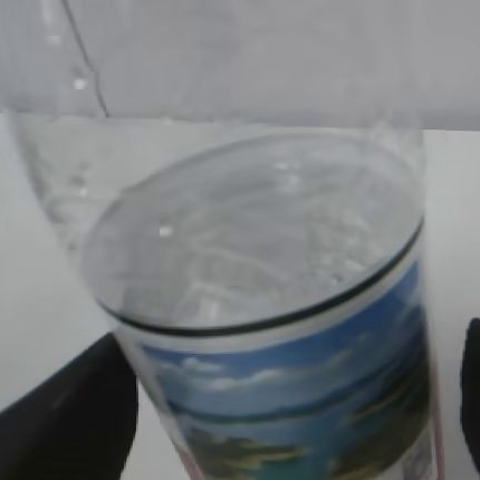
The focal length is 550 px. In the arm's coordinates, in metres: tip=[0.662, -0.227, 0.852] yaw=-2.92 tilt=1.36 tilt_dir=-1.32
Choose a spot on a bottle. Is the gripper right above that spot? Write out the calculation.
Bottle: pixel (284, 391)
Spot straight below the gripper: below the picture
Error right in the picture ≈ 0.000 m
Error up in the picture ≈ -0.028 m, after correcting for the viewing angle (in raw pixels, the point is above the landing spot)
Picture right, in the arm's axes = (cos(yaw), sin(yaw)) = (cos(-2.92), sin(-2.92)) = (-0.976, -0.220)
Picture up, in the arm's axes = (-sin(yaw), cos(yaw)) = (0.220, -0.976)
Move = error right * picture right + error up * picture up = 0.000 * (-0.976, -0.220) + (-0.028) * (0.220, -0.976) = (-0.006, 0.027) m
New position = tip + move = (0.662, -0.227) + (-0.006, 0.027) = (0.656, -0.200) m
Length of the move = sqrt((-0.006)^2 + 0.027^2) = 0.028 m
Lined up (within 0.02 m)? 0.028 >= 0.02, so no
